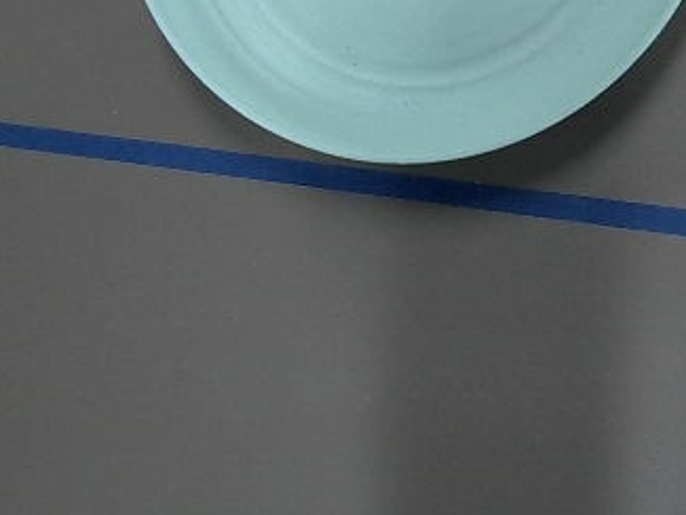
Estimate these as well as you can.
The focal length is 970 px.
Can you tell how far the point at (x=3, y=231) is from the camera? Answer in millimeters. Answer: 440mm
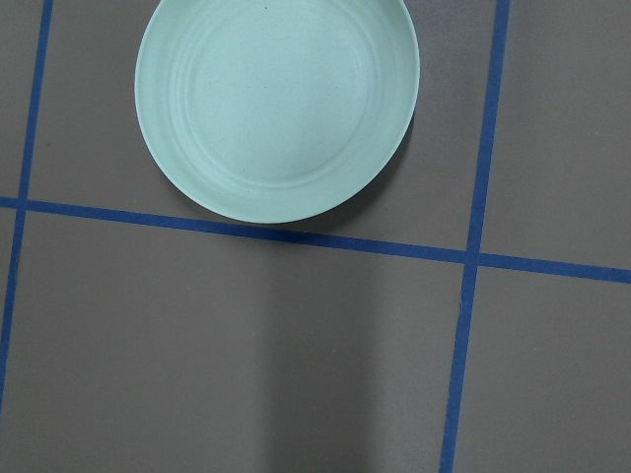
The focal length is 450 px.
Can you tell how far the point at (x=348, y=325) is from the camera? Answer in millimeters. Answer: 372mm
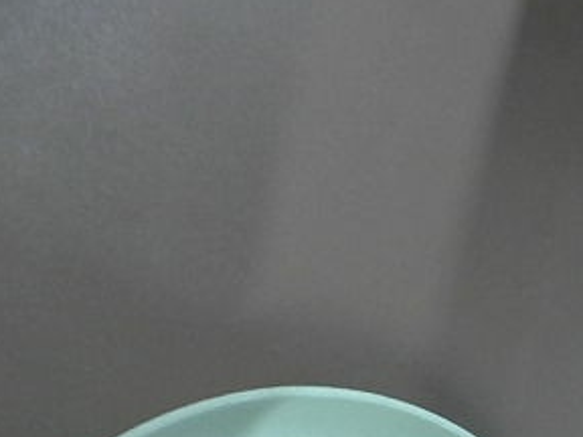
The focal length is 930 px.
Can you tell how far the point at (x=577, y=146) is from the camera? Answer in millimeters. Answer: 349mm
